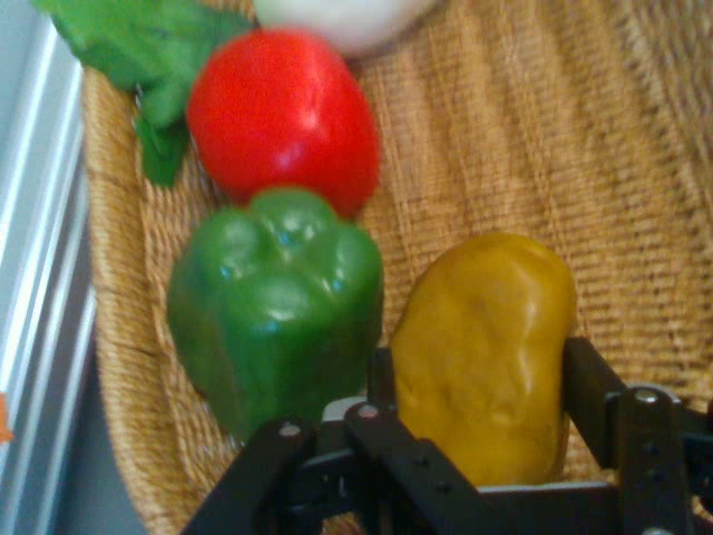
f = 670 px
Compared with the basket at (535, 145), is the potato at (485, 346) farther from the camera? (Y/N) N
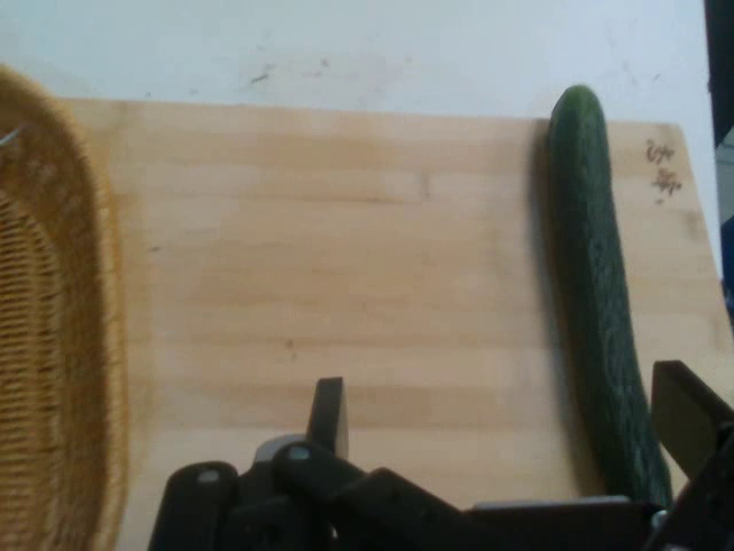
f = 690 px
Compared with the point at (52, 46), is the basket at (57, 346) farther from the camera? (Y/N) N
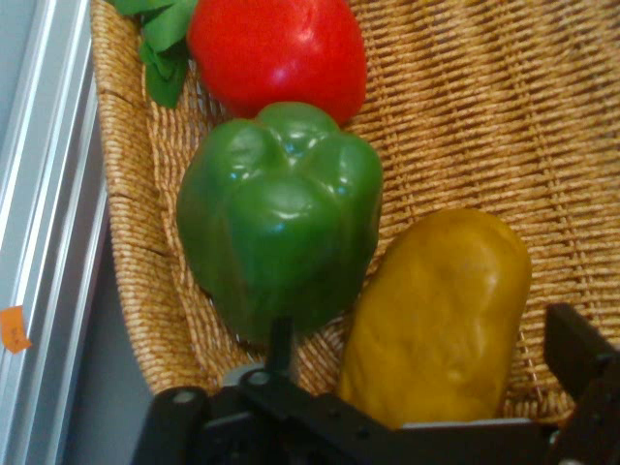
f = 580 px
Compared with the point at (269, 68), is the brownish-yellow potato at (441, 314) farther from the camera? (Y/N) N
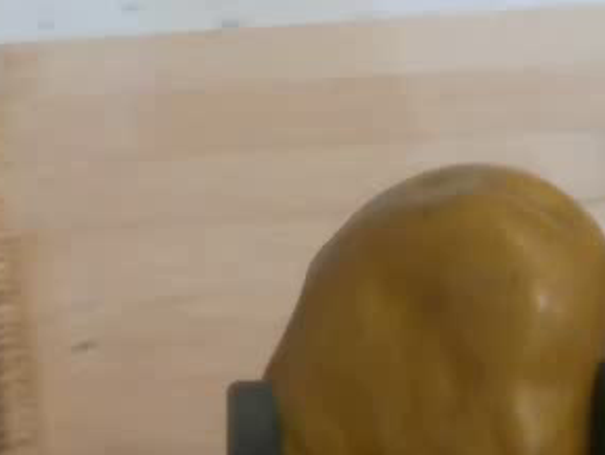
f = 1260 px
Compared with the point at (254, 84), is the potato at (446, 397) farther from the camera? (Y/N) N
